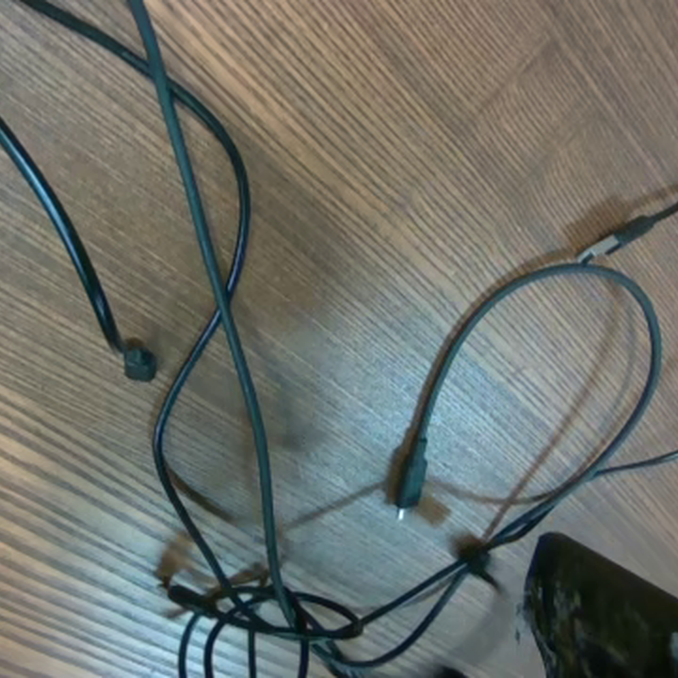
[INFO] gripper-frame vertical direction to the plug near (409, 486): down
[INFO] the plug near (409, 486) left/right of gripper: right
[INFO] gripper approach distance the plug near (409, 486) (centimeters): 15
